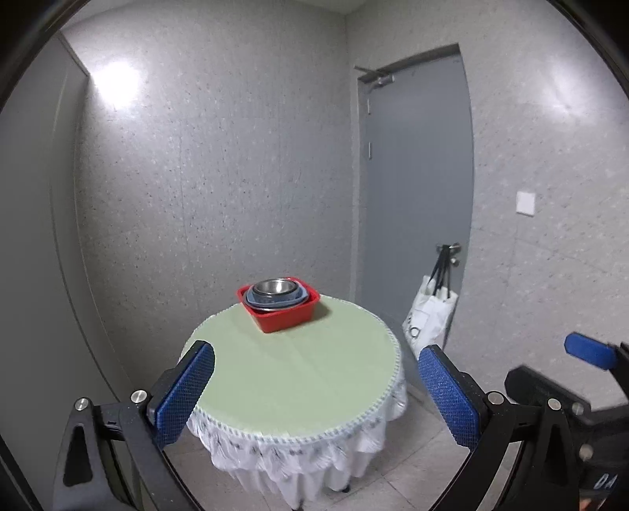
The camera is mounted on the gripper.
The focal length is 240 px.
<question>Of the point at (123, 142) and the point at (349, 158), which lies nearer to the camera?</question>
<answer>the point at (123, 142)</answer>
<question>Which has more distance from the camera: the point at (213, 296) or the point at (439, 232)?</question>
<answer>the point at (213, 296)</answer>
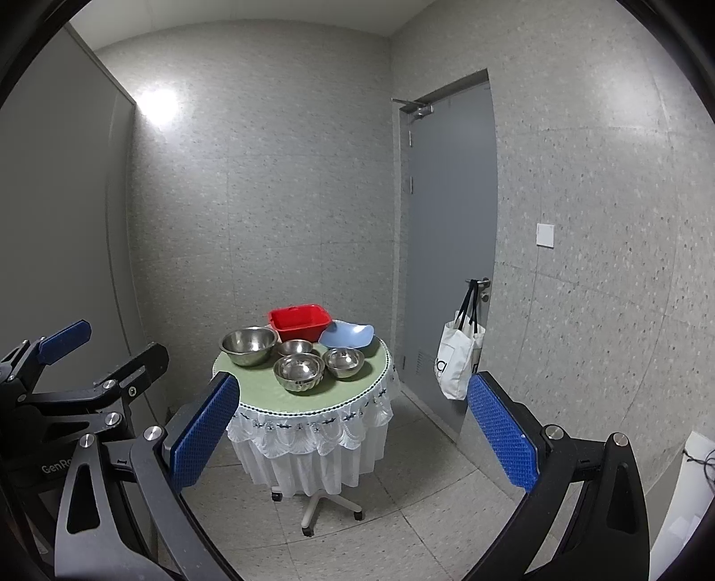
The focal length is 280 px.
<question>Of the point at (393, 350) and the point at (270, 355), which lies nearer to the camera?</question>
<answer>the point at (270, 355)</answer>
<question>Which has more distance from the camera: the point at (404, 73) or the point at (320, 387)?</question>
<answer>the point at (404, 73)</answer>
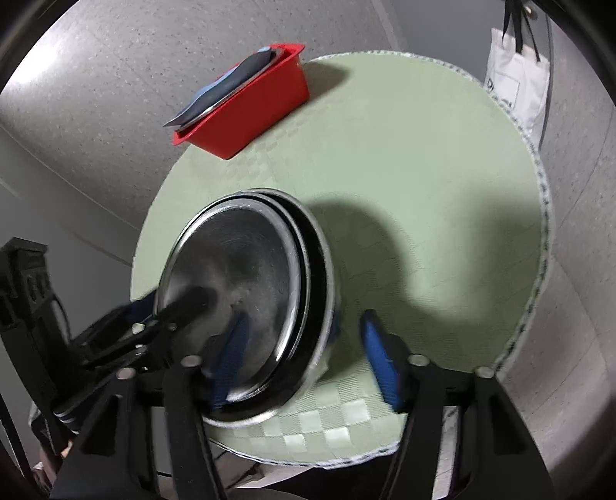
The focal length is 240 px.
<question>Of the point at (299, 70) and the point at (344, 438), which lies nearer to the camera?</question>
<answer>the point at (344, 438)</answer>
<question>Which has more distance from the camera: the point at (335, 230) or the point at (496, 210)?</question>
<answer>the point at (335, 230)</answer>
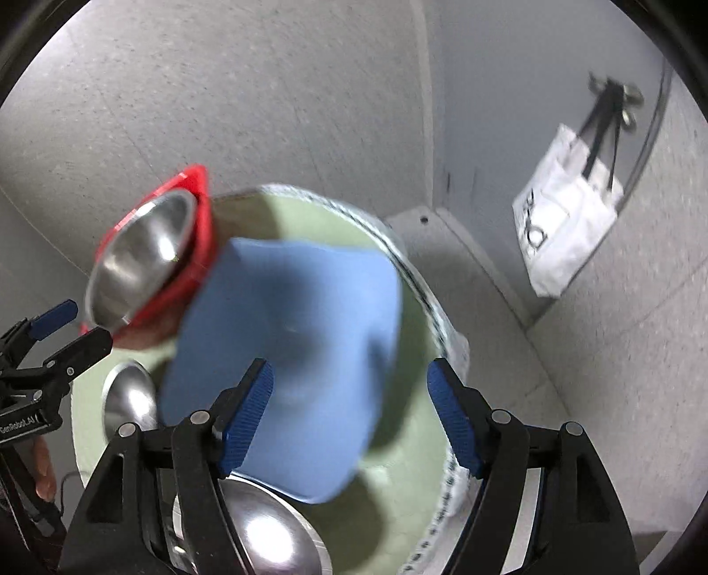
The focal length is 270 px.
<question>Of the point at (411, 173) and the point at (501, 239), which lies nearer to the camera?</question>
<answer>the point at (501, 239)</answer>
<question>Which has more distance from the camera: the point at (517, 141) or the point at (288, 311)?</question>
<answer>the point at (517, 141)</answer>
